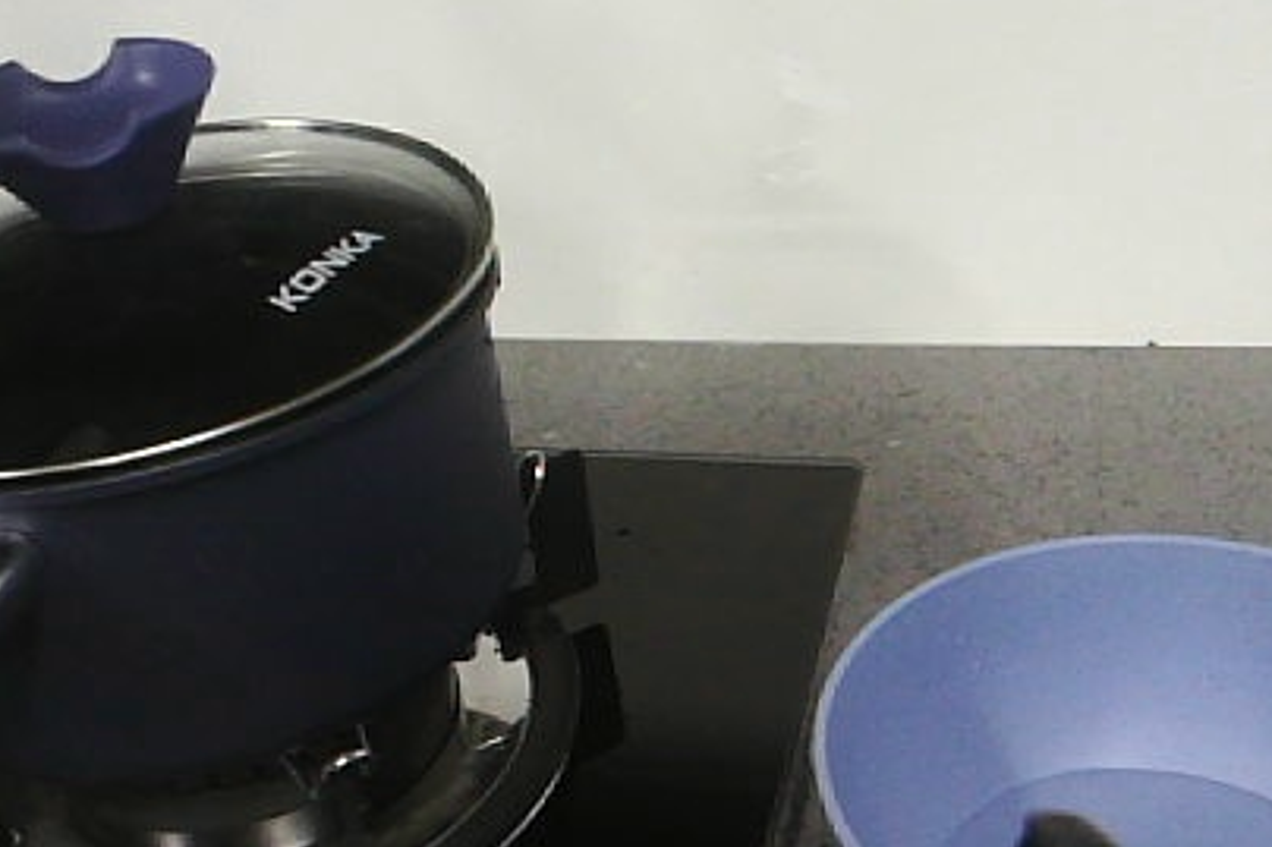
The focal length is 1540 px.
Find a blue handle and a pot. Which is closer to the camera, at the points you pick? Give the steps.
Blue handle: pixel (86, 152), depth ≈ 34.0 cm
Pot: pixel (143, 445), depth ≈ 30.6 cm
Comparison: 30.6 < 34.0
Closer: pot
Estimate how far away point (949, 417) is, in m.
0.586
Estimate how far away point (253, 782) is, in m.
0.379
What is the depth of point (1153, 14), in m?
0.551
